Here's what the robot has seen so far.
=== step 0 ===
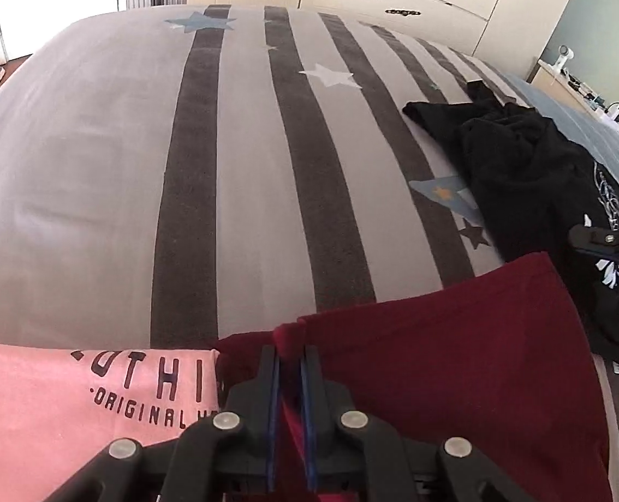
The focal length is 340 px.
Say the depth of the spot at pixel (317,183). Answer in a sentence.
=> The range from the camera to the spot at pixel (317,183) is 27.4 cm.
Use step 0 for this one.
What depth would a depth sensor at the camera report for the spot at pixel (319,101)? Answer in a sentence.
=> The picture puts the spot at pixel (319,101) at a depth of 34.4 cm.
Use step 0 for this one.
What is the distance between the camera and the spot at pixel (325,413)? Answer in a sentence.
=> Judging by eye, the spot at pixel (325,413) is 7.7 cm from the camera.
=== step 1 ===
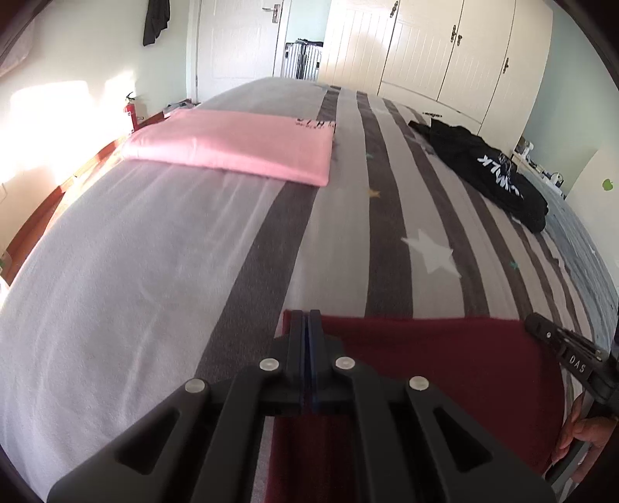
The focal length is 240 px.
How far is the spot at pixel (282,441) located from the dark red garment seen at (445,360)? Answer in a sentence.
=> The spot at pixel (282,441) and the dark red garment seen at (445,360) are 11.8 cm apart.
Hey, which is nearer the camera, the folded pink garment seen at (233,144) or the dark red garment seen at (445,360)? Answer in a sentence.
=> Between the folded pink garment seen at (233,144) and the dark red garment seen at (445,360), the one more in the foreground is the dark red garment.
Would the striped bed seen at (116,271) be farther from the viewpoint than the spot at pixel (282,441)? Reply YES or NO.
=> YES
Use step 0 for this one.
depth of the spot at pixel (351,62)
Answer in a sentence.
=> The camera is separated from the spot at pixel (351,62) by 42.2 cm.
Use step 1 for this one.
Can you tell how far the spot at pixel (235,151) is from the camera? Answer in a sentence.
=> The z-distance from the camera to the spot at pixel (235,151) is 25.5 cm.
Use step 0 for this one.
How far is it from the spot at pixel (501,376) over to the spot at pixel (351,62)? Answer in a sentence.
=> In the real scene, the spot at pixel (501,376) and the spot at pixel (351,62) are separated by 42.6 cm, point to point.
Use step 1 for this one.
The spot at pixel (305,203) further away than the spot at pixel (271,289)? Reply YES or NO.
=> YES
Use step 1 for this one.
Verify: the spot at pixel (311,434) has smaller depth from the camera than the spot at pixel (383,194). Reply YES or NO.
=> YES
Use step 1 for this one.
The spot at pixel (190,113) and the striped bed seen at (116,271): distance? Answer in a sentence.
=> In the real scene, the spot at pixel (190,113) and the striped bed seen at (116,271) are separated by 32.7 cm, point to point.
